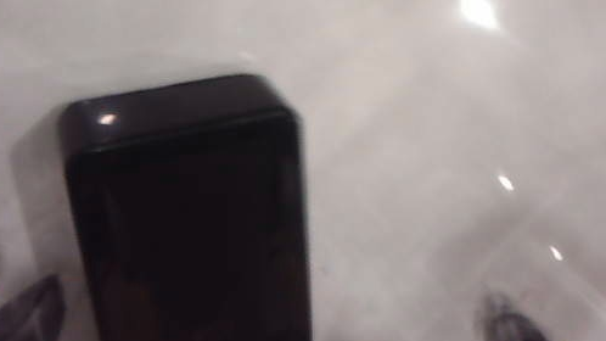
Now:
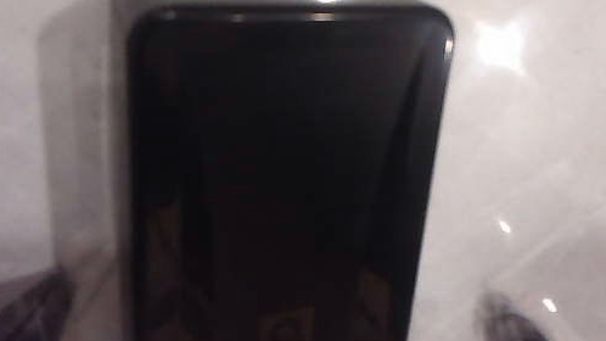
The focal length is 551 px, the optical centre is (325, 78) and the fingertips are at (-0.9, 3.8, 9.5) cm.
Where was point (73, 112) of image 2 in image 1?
[43, 201]
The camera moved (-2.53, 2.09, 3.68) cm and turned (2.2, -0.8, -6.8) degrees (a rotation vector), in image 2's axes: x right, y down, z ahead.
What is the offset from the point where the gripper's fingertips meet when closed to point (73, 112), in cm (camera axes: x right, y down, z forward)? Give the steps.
Same point in image 1: (43, 201)
Lens distortion: small
With the camera's turn undone = (43, 201) rotated by (-2.2, 0.8, 6.8) degrees = (37, 188)
Parallax in y = 188 - 112 = 76 px
Pixels from centre = 188 - 78 = 110 px
Depth = (focal length * move down - pixels from centre * move ahead) / parallax = (551 * 2.09 - 110 * 3.68) / 76 = (1151.59 - 404.8) / 76 = 746.79 / 76 = 9.8 cm
Right of the camera = (x - centre x) * depth / focal length = (73 - 325) * 9.8 / 551 = -4.5 cm
Down from the camera = (y - centre y) * depth / focal length = (112 - 78) * 9.8 / 551 = 0.6 cm
From the fingertips = (right, down, depth) - fingertips = (-4.5, 0.6, 9.8) - (-0.9, 3.8, 9.5) = (-3.6, -3.2, 0.3) cm
Is that point where the fingertips would close? no
